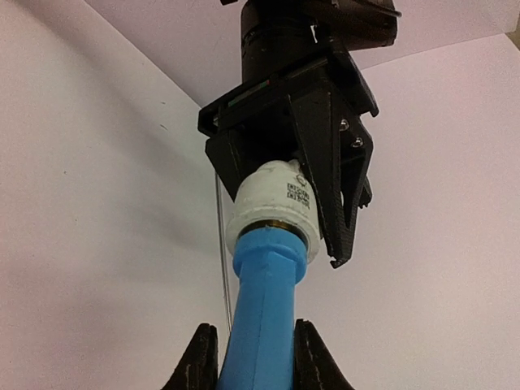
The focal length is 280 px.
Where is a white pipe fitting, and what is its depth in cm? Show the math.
Position in the image: (272, 199)
Opposite edges: (233, 204), (317, 212)
Size in pixels = √((317 - 233)² + (212 - 204)²) = 84 px
Physical size ≈ 3.3 cm
Depth = focal length · physical size / size in pixels = 280 · 3.3 / 84 = 11.0 cm
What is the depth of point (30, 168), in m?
0.253
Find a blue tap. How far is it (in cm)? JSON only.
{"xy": [264, 325], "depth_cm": 7.0}
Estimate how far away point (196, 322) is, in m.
0.451
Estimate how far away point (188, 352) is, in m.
0.069
